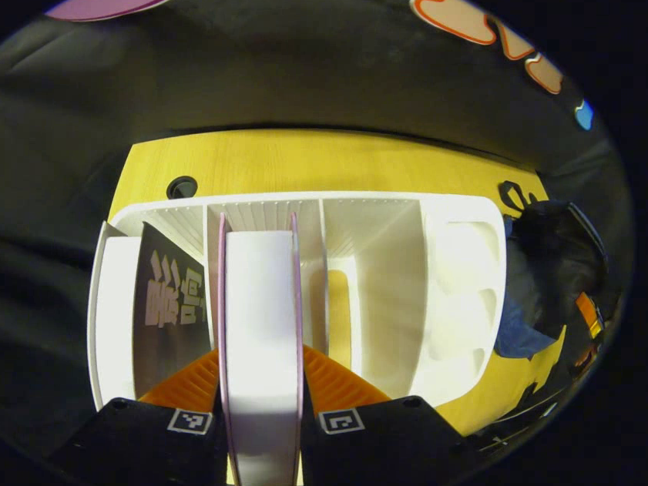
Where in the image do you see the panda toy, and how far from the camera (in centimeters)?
I'd need a view that shows the panda toy, and this one doesn't.

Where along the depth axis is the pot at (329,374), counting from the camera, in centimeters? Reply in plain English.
I don't see the pot anywhere in the frame.

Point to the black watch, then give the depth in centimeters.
This photo doesn't show any black watch.

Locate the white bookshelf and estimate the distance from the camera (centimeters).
(449,288), 19.2 cm

